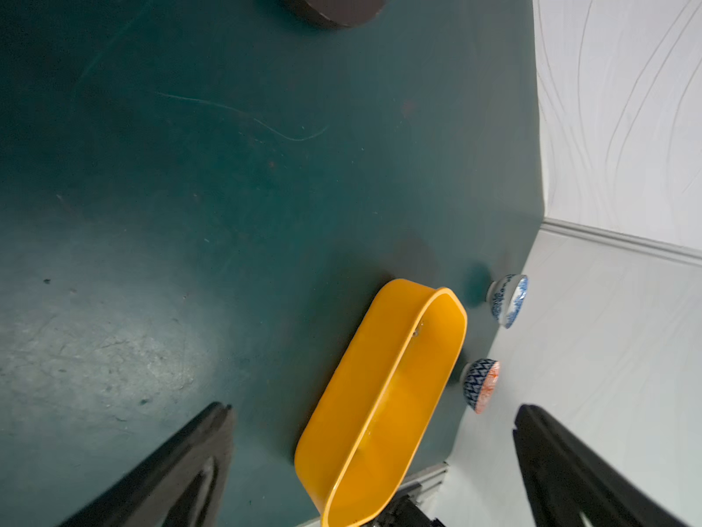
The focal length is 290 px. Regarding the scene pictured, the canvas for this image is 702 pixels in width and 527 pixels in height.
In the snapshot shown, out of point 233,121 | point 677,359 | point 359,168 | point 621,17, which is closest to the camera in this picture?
point 233,121

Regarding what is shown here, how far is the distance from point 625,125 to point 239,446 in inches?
28.52

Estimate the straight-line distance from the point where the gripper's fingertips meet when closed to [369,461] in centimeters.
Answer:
34.0

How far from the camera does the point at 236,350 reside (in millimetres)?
220

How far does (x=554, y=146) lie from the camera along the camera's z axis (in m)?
0.599

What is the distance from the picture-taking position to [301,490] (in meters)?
0.331

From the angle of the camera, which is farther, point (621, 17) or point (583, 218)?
point (583, 218)

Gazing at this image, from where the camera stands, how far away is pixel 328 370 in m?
0.301

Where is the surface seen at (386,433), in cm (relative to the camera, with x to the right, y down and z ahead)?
(4.8, 20.7, 38.8)

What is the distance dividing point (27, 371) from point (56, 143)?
97 millimetres

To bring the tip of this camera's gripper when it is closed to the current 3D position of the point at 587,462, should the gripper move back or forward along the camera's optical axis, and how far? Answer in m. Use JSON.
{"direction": "back", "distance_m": 0.030}

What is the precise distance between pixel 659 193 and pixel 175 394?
854 millimetres

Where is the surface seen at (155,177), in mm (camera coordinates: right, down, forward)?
(-98, -41, 157)

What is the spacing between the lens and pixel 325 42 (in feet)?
0.638

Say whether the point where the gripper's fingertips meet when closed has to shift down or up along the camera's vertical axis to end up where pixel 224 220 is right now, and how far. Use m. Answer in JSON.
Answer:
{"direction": "up", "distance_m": 0.073}

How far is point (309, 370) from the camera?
281 millimetres

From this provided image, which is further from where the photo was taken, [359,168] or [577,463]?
[359,168]

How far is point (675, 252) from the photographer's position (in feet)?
2.138

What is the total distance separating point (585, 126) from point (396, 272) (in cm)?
50.7

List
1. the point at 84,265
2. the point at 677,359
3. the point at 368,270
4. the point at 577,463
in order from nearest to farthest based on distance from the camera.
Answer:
the point at 577,463 → the point at 84,265 → the point at 368,270 → the point at 677,359

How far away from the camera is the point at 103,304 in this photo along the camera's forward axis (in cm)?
15.8

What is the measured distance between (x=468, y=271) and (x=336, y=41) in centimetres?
38.8

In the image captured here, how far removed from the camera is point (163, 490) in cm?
6.9

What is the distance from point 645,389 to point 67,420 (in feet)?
3.170

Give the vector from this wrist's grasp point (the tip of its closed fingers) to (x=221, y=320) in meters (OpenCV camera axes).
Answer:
(-0.093, -0.013, 0.109)

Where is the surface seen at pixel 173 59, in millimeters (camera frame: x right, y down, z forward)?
(-84, -92, 146)

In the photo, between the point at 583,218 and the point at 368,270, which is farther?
the point at 583,218
